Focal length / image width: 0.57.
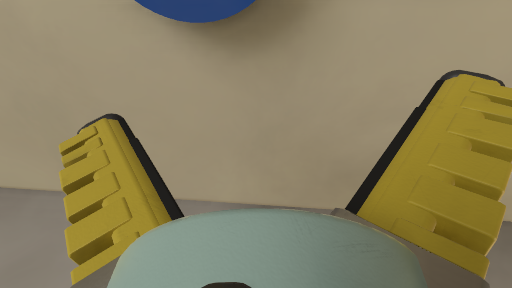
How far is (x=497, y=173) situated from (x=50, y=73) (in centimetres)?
26.7

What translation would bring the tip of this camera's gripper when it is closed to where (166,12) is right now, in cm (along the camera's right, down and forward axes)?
(-5.4, -6.3, 3.9)

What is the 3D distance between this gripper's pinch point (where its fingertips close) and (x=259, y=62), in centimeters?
9.8

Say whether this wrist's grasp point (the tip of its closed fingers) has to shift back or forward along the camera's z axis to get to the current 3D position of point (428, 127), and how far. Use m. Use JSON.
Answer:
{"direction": "back", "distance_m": 0.040}

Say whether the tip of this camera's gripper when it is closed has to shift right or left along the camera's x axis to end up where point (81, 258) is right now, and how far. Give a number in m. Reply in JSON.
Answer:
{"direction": "left", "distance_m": 0.048}

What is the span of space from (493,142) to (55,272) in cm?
160.4

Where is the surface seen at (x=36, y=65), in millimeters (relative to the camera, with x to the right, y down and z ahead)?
(-162, -58, 218)

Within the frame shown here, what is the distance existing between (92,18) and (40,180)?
0.21 metres

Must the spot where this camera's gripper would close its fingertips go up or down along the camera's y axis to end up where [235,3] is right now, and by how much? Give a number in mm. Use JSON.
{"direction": "up", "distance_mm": 65}

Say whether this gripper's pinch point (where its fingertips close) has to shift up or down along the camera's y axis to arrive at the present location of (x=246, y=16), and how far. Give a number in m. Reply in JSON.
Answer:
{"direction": "up", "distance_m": 0.072}

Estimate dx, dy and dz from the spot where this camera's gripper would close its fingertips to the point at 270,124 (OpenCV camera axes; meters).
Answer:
(0.005, -0.009, 0.122)

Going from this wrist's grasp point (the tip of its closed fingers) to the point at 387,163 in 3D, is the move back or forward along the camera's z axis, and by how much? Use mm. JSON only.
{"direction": "back", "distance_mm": 43}

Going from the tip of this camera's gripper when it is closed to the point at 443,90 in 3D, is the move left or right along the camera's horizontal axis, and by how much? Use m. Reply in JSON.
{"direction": "right", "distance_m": 0.051}

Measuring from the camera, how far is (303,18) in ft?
0.59

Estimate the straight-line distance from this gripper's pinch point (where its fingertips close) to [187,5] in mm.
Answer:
86

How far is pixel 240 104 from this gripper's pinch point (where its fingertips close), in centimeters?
11.4

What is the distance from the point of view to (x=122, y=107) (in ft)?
0.78

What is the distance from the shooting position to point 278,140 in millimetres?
251

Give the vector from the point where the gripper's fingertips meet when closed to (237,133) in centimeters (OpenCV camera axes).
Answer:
(-2.2, -0.2, 13.1)

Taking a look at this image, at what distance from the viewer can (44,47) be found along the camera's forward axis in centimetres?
20.8
